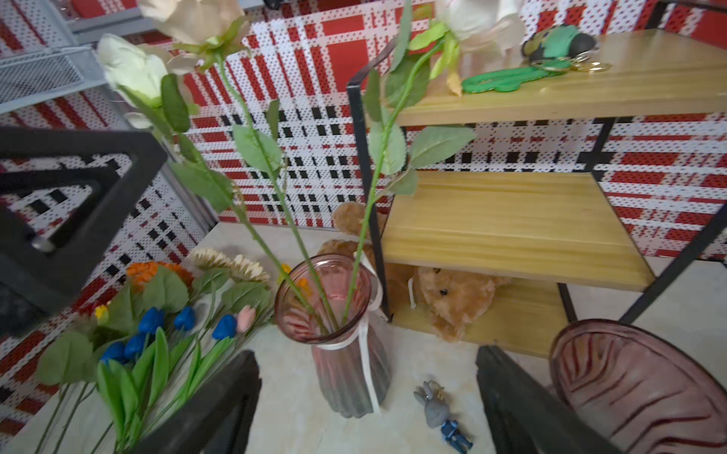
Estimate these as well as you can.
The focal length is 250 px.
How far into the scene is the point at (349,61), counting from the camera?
42.8 cm

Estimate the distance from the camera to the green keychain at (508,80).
21.2 cm

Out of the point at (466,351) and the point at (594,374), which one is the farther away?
The point at (466,351)

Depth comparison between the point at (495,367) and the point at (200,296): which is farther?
The point at (200,296)

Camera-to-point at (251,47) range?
44.8 cm

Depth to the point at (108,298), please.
57.2 cm

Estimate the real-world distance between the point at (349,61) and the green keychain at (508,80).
29.8 cm

